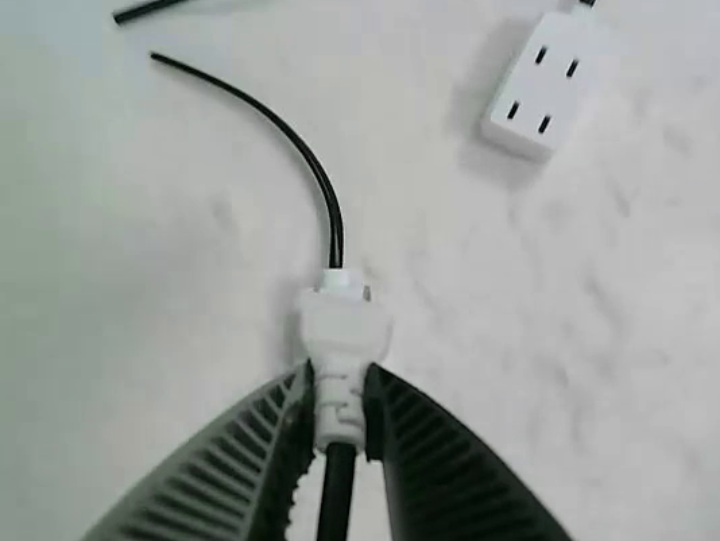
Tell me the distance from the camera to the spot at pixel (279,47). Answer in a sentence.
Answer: It's about 251 mm away.
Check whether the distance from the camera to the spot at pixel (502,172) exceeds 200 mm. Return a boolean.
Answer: true
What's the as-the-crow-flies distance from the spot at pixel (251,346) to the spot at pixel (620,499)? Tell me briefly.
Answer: 156 mm or so.
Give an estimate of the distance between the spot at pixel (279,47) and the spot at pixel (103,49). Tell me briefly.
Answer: Looks like 79 mm.
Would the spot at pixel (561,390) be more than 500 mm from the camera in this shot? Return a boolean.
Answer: false
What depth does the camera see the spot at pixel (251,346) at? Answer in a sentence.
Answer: It's 253 mm away.
